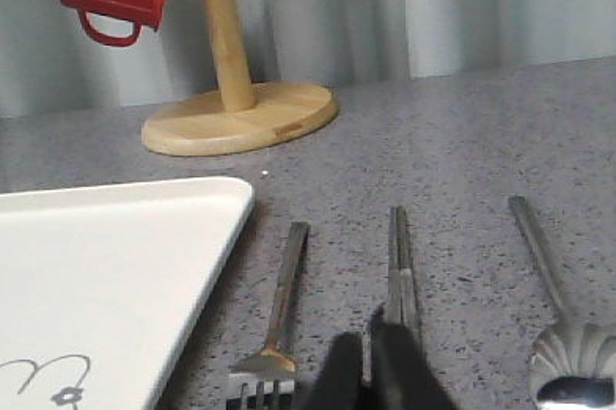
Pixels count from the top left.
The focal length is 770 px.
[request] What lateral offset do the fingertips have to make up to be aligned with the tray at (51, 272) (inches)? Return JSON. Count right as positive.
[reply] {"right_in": -6.3}
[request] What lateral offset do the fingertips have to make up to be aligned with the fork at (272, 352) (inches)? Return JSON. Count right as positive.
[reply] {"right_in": -1.4}
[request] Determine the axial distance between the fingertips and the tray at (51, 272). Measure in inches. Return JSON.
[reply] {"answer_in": 9.9}
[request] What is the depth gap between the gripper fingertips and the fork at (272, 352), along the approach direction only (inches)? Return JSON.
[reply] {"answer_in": 5.6}
